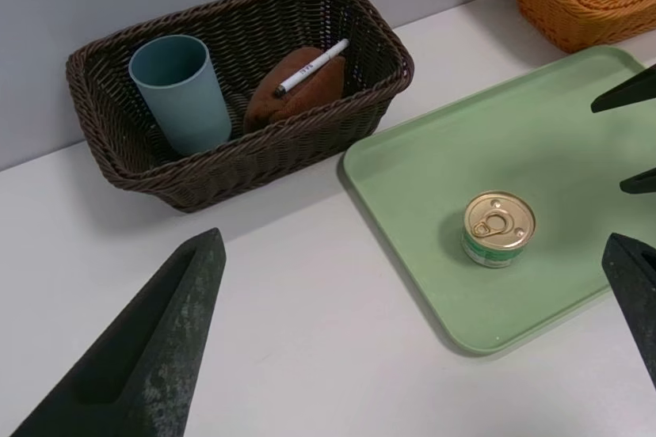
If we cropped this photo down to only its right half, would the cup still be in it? No.
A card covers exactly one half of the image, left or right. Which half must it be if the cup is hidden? Left.
